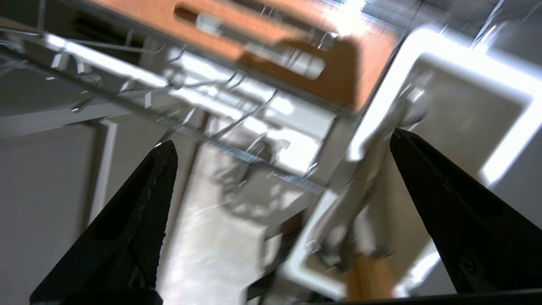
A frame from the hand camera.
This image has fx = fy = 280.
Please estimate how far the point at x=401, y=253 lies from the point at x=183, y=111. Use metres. About 0.508 metres
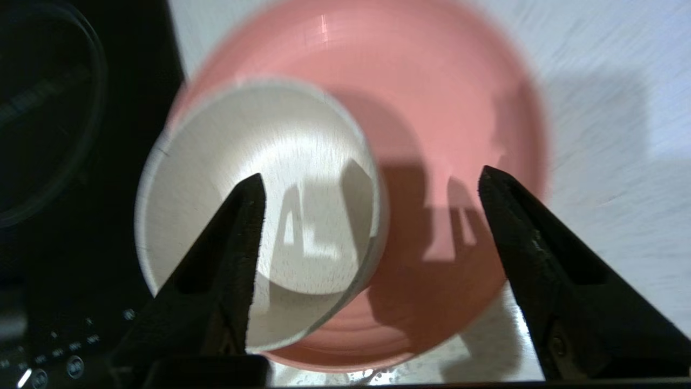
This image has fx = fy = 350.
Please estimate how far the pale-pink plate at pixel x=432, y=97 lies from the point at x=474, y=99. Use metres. About 0.022 metres
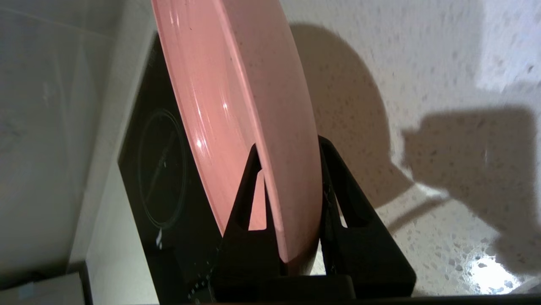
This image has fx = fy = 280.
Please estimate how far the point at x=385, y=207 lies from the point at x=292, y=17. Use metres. About 0.185 metres
